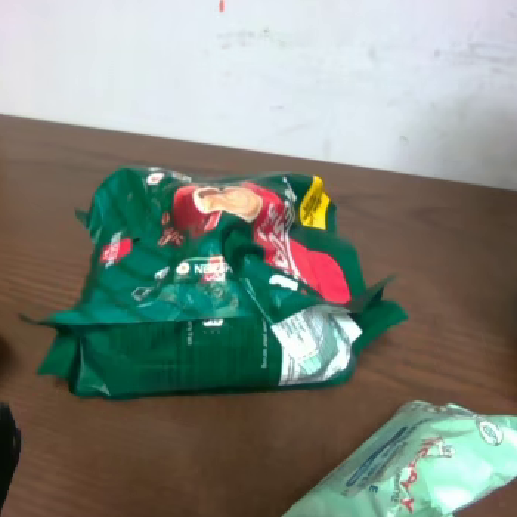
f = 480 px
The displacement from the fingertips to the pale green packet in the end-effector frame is 3in to the right, 4in down and 3in forward.
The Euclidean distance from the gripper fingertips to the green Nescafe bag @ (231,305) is 7in.
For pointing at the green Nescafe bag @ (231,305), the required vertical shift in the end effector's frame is down.
